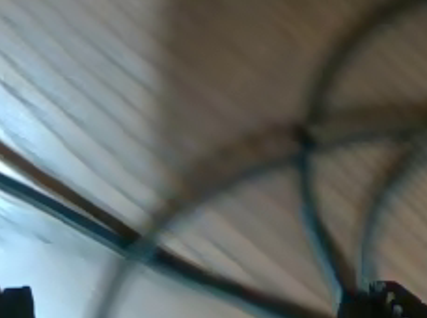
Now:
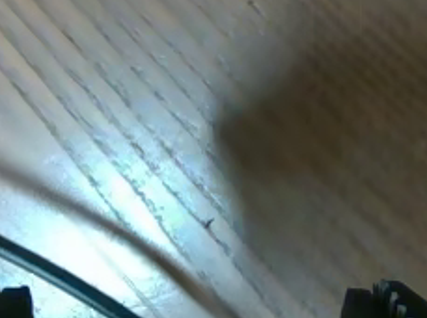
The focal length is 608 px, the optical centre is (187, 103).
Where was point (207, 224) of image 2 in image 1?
[14, 87]
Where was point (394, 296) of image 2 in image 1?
on the gripper
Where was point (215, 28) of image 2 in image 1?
out of view
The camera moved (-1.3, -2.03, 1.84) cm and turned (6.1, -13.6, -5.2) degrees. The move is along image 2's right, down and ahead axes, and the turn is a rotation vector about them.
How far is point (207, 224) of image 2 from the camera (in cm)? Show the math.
Same point in image 1: (14, 87)
Lens distortion: small
Corrected for the turn = (14, 87) rotated by (-6.1, 13.6, 5.2) degrees = (162, 143)
Parallax in y = 143 - 224 = -81 px
Pixels from centre = 143 - 103 = 40 px
Depth = (focal length * move down - pixels from centre * move ahead) / parallax = (608 * (-2.03) - 40 * 1.84) / (-81) = (-1234.24 - 73.6) / (-81) = -1307.84 / (-81) = 16.1 cm
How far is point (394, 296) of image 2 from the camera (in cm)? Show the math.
Same point in image 1: it moves with the camera, so can't triangulate
Depth by eye ≈ 9.0 cm
